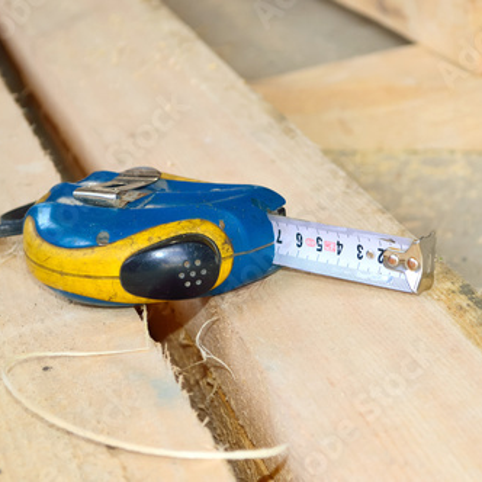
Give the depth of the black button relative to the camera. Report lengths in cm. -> Estimated at 46.8 cm.
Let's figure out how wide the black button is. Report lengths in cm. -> 2.3 cm or so.
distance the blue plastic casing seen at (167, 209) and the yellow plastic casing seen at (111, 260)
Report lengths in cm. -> Just about 3.0 cm.
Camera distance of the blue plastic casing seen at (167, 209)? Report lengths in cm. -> Around 47.6 cm.
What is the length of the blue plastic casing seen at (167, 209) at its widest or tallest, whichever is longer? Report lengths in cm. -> Roughly 9.8 cm.
